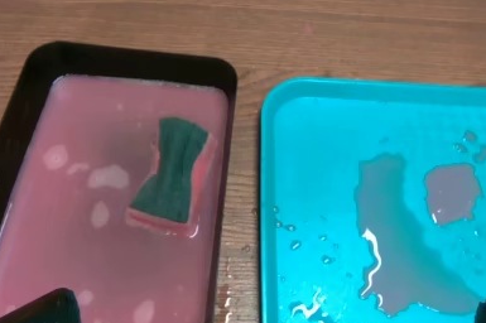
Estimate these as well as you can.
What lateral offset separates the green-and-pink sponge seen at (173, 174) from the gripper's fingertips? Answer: To be in line with the green-and-pink sponge seen at (173, 174), the fingertips should slide 8.6 centimetres left.
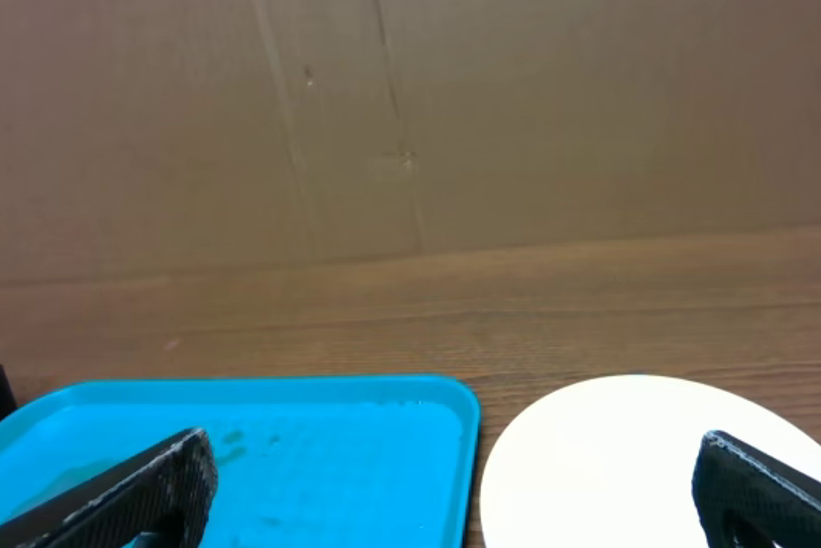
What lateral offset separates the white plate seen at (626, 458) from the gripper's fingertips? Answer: To be in line with the white plate seen at (626, 458), the fingertips should slide 10.4 centimetres right.
